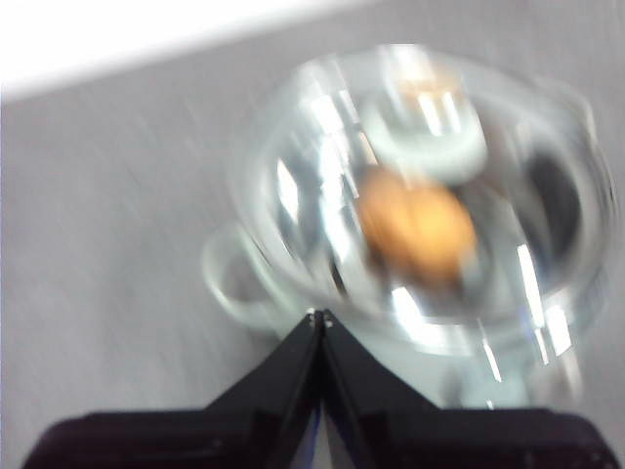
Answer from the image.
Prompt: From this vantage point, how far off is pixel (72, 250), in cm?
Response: 47 centimeters

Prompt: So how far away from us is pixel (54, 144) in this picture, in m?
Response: 0.59 meters

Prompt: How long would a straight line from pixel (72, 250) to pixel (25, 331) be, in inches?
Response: 4 inches

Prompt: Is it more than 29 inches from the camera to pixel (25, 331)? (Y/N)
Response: N

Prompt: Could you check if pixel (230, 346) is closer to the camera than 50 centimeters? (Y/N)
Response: Y

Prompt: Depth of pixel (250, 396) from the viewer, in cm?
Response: 8 centimeters

